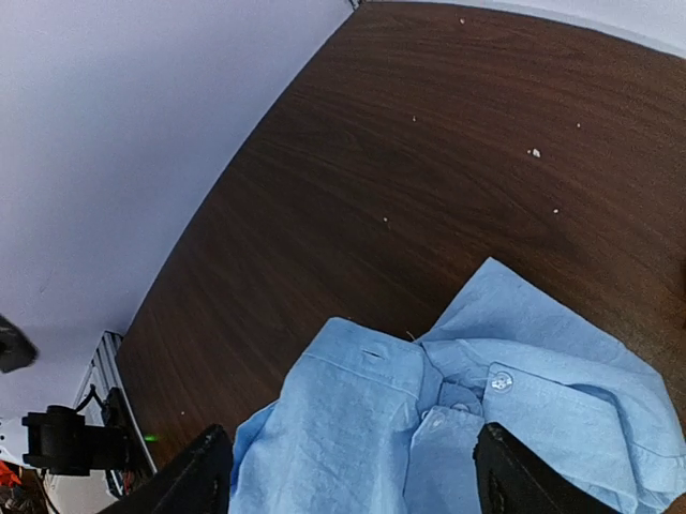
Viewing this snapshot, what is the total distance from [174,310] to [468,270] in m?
0.369

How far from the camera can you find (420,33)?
1.247 feet

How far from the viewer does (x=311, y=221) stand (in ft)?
1.187

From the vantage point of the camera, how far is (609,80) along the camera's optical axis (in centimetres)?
24.2

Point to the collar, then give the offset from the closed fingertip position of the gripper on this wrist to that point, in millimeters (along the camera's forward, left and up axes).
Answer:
(472, 391), offset (102, -70, -25)

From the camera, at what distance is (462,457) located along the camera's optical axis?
0.165 m

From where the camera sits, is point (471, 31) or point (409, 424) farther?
point (471, 31)

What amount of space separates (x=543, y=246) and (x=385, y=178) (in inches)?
6.19

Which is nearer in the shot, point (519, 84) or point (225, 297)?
point (519, 84)

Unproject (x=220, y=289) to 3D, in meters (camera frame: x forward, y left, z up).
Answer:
(0.400, 0.147, -0.040)

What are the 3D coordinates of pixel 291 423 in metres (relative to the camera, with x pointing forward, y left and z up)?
(0.197, 0.034, -0.100)

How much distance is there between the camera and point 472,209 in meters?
0.277

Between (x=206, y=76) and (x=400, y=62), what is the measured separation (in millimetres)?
267

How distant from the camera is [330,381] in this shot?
202 mm

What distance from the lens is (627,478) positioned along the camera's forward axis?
122 millimetres

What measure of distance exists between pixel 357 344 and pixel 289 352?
129mm

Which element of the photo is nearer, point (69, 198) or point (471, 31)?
point (471, 31)

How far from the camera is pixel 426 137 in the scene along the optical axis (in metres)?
0.324
